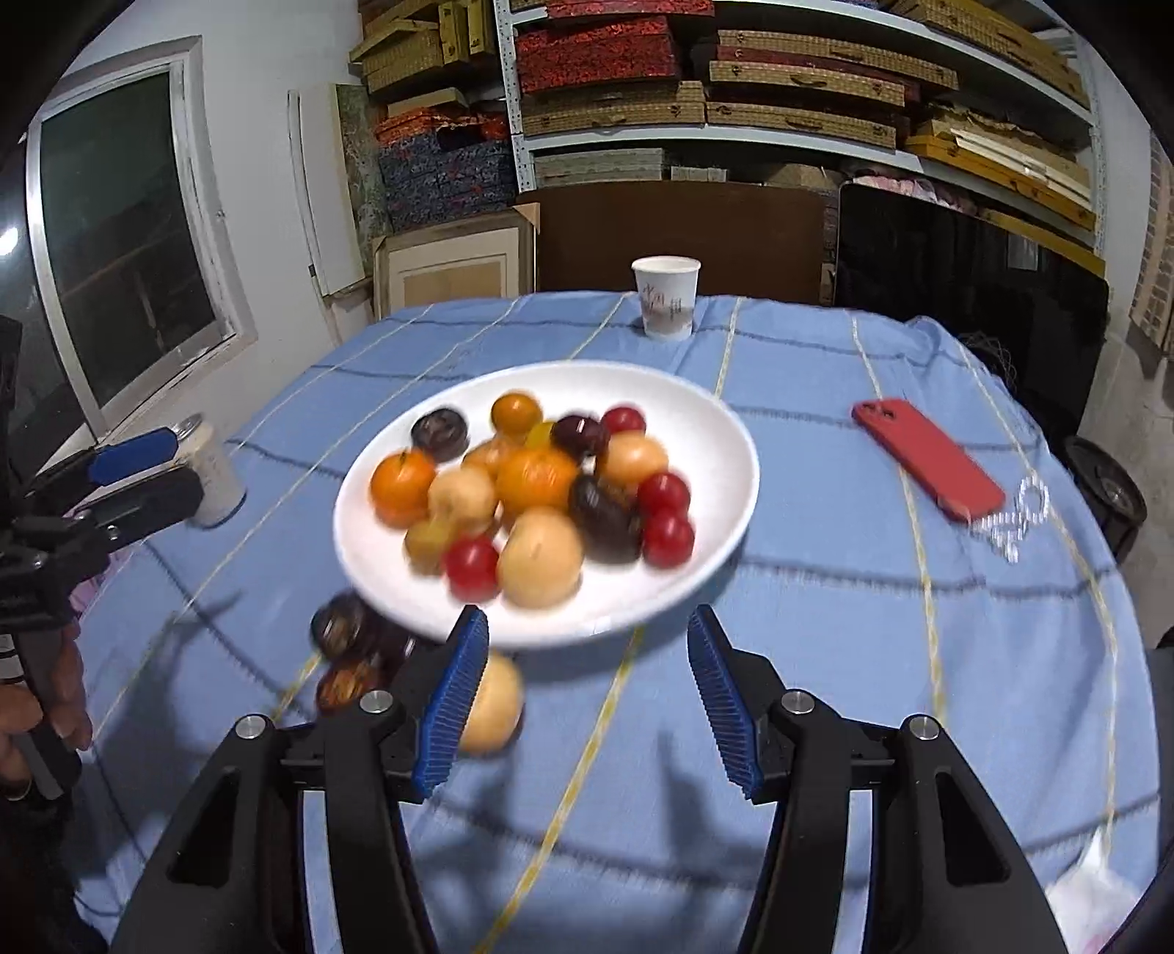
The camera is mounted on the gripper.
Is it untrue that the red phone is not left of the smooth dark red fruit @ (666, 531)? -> No
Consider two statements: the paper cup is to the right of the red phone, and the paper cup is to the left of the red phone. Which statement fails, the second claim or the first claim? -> The first claim
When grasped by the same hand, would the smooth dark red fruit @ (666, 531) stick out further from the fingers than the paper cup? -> No
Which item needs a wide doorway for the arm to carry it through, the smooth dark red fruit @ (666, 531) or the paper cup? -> The paper cup
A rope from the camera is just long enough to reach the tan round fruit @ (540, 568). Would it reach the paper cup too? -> No
